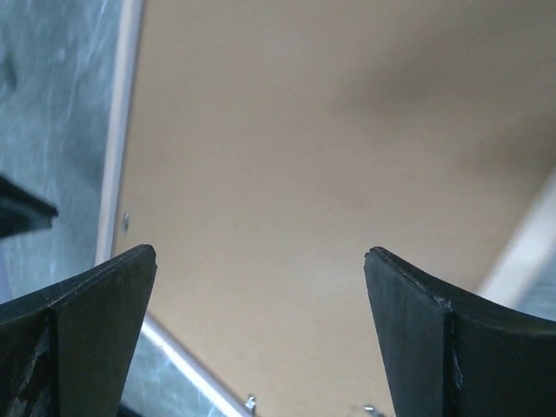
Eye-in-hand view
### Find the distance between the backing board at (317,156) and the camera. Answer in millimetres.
248 mm

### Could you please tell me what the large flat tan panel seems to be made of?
It seems to be made of fiberboard or a similar wood-based board.

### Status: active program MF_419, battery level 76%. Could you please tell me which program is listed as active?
Program MF_419

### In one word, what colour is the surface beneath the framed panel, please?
Grey

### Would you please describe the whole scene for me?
A large tan panel with a pale, narrow frame lies on a mottled grey surface and fills most of the view. A few small shiny metal pieces sit along its edges. Two dark gripper fingers reach in from the lower corners, and another dark object pokes in at the left.

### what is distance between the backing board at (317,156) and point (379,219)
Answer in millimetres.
57 mm

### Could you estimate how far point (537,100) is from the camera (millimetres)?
176 mm

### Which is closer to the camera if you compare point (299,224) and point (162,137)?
point (299,224)

